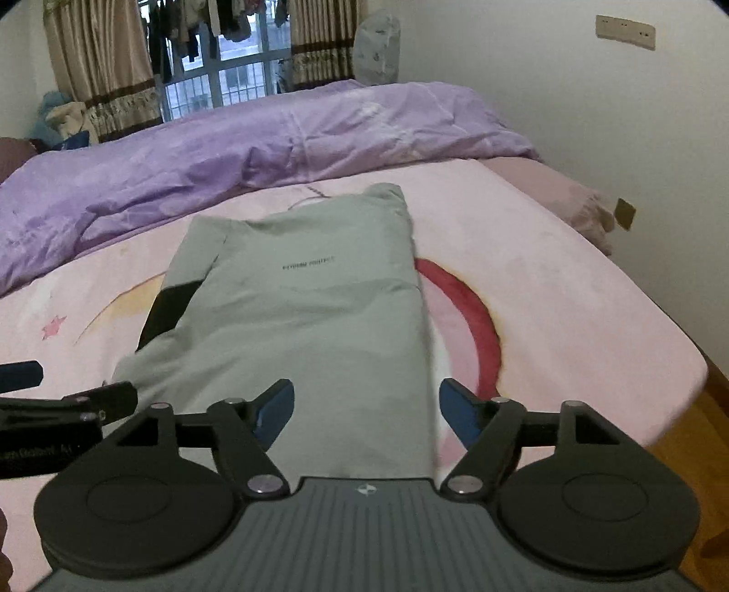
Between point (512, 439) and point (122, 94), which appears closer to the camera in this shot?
point (512, 439)

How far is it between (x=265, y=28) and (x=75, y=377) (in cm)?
383.6

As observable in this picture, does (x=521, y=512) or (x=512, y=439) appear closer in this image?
(x=521, y=512)

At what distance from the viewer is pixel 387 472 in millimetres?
193

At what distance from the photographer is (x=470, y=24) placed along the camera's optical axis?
122.0 centimetres

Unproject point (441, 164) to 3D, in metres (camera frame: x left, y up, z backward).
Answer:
(-0.152, 0.279, -0.617)

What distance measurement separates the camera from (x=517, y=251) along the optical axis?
1.324 ft

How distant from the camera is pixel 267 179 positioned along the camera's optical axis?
590 mm

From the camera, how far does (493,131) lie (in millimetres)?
677

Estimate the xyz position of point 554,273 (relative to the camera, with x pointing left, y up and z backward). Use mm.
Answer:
(-233, 40, -368)

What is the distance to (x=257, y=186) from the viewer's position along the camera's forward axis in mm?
591

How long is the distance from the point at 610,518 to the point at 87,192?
976mm

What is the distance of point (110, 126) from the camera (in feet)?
5.371

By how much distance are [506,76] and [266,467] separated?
5.570ft

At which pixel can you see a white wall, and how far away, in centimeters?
[592, 114], 86.6 centimeters

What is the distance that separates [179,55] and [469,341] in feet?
12.414

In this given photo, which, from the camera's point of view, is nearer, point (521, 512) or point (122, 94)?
point (521, 512)

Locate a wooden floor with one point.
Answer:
[683, 432]

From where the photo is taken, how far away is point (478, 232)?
0.438m
